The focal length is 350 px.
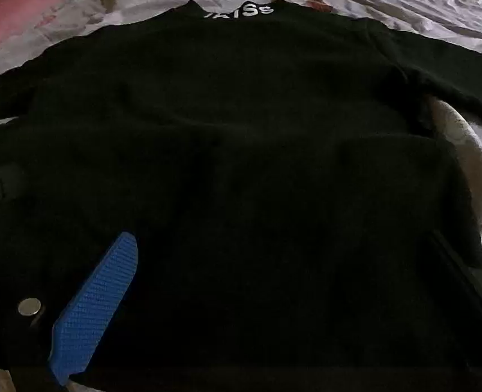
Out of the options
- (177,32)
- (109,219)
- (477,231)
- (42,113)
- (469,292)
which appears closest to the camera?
(469,292)

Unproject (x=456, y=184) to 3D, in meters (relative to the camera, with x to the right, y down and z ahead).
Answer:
(0.139, -0.003, 0.193)

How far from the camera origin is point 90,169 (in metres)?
0.249

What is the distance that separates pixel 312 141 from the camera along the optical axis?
0.235 meters

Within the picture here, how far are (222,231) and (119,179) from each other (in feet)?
0.305

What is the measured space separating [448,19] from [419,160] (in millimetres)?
337

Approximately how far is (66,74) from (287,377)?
0.382 metres

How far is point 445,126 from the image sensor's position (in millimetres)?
236

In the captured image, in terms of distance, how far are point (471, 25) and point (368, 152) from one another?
35.5cm

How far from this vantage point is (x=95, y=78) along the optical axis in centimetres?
34.1

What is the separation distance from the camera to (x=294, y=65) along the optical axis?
12.44 inches

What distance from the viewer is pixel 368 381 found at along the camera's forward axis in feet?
0.473

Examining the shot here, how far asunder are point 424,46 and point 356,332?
32.2 cm

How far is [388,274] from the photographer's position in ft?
0.569

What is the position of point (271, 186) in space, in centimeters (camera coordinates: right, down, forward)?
(1.9, -0.6, 21.1)

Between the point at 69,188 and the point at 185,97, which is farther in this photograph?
the point at 185,97

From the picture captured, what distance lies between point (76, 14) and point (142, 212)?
57.7cm

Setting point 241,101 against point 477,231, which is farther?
point 241,101

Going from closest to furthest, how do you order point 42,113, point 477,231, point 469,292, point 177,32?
1. point 469,292
2. point 477,231
3. point 42,113
4. point 177,32

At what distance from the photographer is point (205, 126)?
0.264 metres

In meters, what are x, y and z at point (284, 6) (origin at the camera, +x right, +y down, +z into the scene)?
(0.054, -0.245, 0.401)

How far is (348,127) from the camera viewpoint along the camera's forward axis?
249mm
